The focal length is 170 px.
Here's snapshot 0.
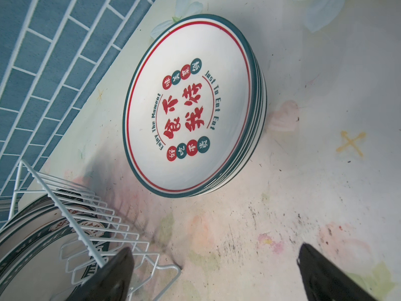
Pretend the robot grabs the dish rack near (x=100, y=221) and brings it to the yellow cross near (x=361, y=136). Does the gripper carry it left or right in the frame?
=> Right
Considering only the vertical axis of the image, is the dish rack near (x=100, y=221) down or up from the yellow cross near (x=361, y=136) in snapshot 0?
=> Down
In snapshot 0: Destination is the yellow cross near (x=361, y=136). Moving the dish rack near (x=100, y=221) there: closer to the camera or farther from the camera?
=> Closer
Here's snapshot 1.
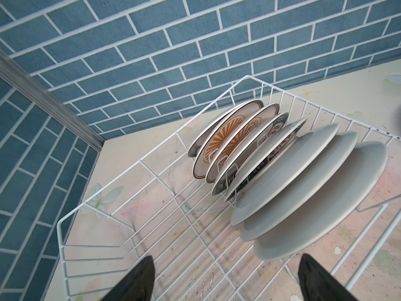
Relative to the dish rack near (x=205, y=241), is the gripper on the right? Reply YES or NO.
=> YES
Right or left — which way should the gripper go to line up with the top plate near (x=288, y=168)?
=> Right
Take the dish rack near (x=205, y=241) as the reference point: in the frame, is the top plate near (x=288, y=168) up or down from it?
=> Up
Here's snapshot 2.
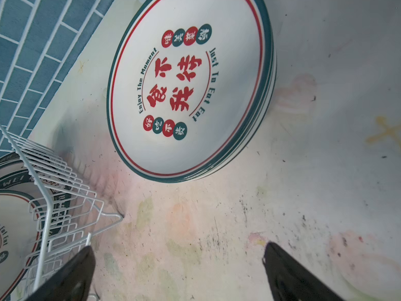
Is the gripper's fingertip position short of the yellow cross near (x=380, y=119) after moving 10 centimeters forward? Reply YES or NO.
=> NO
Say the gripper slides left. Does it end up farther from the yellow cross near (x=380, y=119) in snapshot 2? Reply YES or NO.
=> YES
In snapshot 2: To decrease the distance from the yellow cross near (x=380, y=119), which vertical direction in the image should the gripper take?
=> Up
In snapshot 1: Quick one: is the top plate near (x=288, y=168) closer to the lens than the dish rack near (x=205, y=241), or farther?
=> Closer
